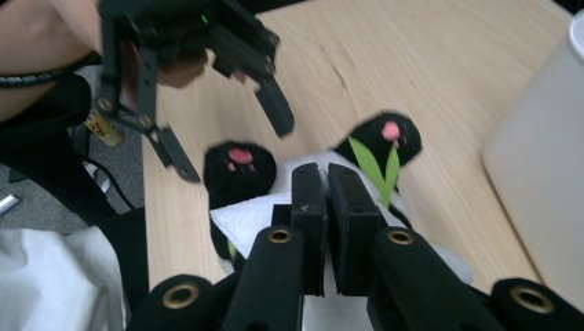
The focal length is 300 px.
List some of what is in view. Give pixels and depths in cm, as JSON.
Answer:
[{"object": "white wipe", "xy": [241, 213], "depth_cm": 11.3}]

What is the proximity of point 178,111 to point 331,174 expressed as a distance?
333 millimetres

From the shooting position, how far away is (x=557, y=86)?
0.199 m

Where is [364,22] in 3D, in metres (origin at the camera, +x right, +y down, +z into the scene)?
(0.109, -0.214, 0.447)

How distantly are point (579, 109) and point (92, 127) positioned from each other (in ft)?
4.261

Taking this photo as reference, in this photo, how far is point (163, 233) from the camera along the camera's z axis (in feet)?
0.991

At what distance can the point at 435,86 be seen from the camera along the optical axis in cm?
37.0

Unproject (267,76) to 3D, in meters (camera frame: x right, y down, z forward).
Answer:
(-0.017, -0.063, 0.212)

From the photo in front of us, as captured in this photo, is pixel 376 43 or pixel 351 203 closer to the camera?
pixel 351 203

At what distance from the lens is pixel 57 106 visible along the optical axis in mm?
356

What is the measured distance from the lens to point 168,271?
0.282m

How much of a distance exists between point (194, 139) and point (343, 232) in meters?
0.316

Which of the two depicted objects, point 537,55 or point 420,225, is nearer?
point 420,225

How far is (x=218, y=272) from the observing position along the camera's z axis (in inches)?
10.96

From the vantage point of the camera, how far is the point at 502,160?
269mm

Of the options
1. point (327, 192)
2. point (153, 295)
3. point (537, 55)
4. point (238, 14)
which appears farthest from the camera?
point (537, 55)

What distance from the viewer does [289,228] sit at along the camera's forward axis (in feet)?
0.239

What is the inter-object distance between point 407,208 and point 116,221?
1.259 feet
